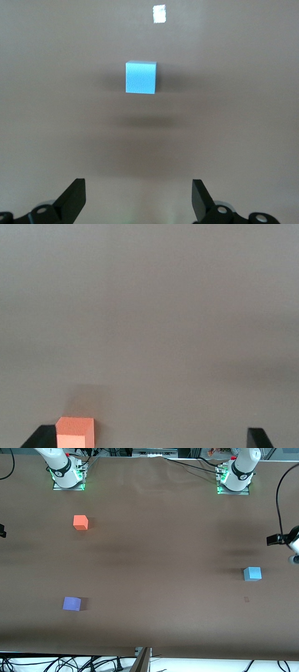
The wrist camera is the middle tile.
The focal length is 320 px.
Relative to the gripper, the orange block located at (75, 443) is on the left.
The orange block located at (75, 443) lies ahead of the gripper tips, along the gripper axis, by 35.2 cm.
